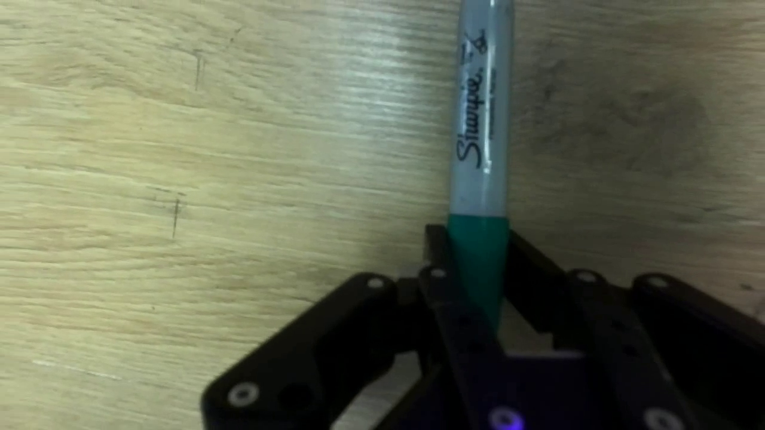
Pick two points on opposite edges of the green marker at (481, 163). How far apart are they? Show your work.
Real span ≈ 1.8 cm
Opposite edges: (452, 163), (506, 163)
Apparent span = 506 − 452 = 54 px
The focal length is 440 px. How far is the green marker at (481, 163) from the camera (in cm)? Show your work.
Depth = focal length × real span ÷ apparent span = 440 × 1.8 ÷ 54 = 14.7 cm
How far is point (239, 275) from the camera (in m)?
0.187
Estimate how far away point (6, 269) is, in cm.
19.7
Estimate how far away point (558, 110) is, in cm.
17.0
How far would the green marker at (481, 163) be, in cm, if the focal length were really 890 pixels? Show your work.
Depth = focal length × real span ÷ apparent span = 890 × 1.8 ÷ 54 = 29.7 cm
